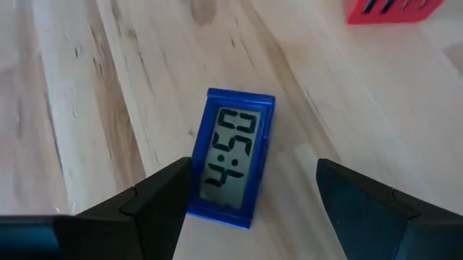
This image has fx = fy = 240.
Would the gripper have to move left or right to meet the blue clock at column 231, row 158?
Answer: left
